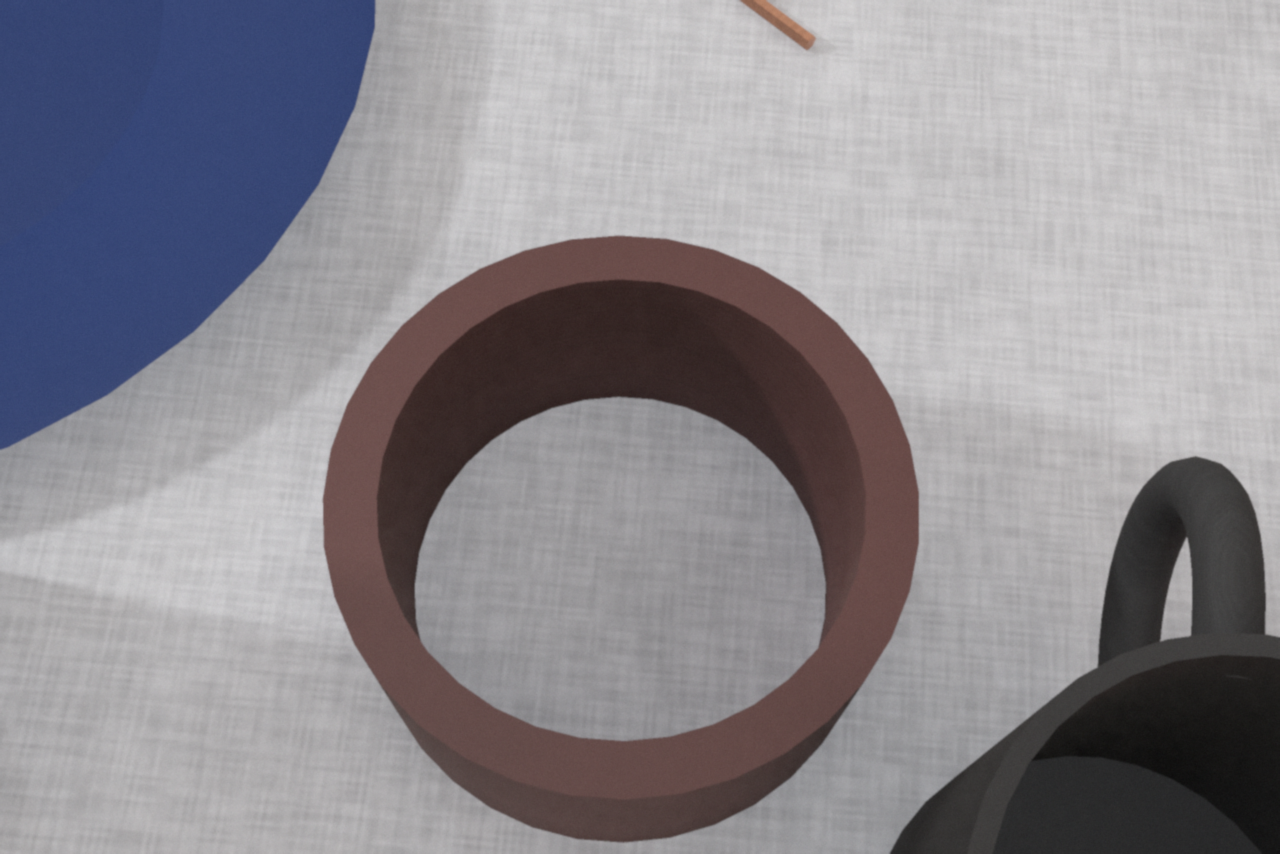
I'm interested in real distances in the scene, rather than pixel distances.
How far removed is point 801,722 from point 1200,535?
63mm

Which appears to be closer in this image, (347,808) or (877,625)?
(877,625)

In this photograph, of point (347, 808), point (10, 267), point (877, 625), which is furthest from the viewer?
point (10, 267)

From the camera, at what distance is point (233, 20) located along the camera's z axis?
0.311 meters

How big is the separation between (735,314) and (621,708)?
7.4cm

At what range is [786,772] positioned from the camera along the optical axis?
0.247 m

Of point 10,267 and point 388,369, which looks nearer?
point 388,369

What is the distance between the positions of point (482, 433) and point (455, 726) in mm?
76

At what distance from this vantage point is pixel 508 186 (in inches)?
12.15

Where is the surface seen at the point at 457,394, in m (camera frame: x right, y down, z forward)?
(-0.032, -0.006, 0.258)

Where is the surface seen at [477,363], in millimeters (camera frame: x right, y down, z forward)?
(-28, -11, 255)

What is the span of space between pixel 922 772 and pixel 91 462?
0.541ft

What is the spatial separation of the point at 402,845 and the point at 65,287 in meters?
0.124

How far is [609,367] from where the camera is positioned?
27.8 centimetres

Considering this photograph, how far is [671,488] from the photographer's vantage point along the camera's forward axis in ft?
0.930

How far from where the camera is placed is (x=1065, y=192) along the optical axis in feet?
1.018

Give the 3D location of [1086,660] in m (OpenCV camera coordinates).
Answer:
(0.081, 0.043, 0.272)

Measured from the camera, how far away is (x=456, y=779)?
0.833 ft

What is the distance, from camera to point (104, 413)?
0.287 metres

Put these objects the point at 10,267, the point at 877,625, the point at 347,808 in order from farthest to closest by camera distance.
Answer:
the point at 10,267
the point at 347,808
the point at 877,625

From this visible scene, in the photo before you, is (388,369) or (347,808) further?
(347,808)

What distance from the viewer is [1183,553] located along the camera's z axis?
280 mm

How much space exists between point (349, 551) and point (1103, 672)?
11.1cm
